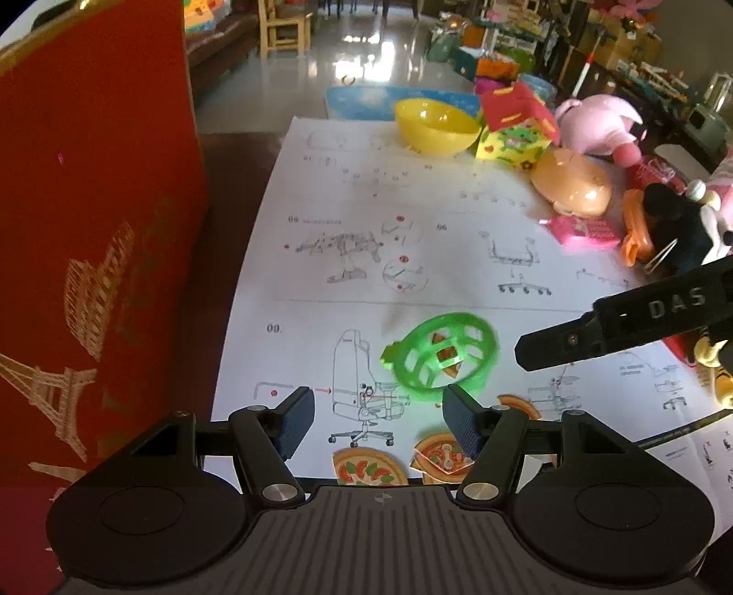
Of the spot at (572, 127) and the spot at (403, 62), the more remote from the camera is the spot at (403, 62).
From where the picture was taken, the spot at (562, 215) is about 0.321 m away.
Measured in 3D, the distance from the spot at (572, 127) to the spot at (590, 251) is 0.187 m.
The direct distance between the spot at (581, 97) and the spot at (403, 62) works out to 1.297 m.
